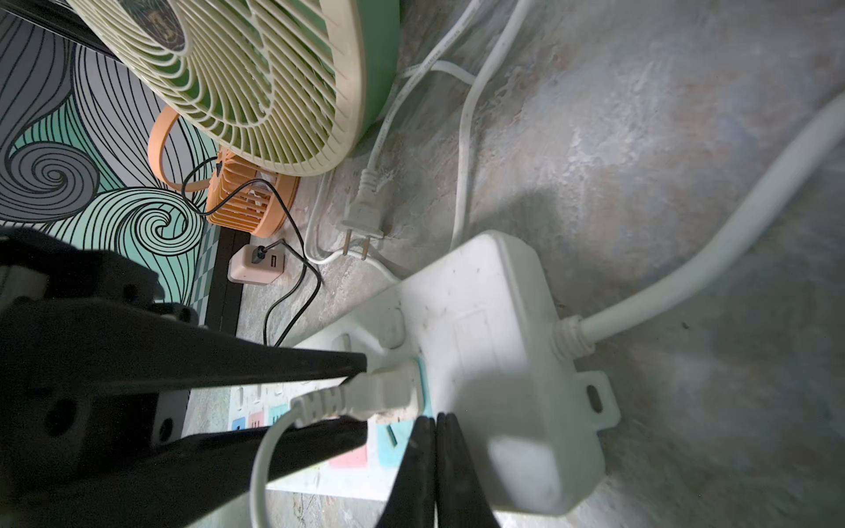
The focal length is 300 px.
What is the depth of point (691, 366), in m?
0.09
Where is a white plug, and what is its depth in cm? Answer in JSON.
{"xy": [385, 391], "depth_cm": 11.3}
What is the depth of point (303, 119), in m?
0.18
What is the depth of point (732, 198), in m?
0.09
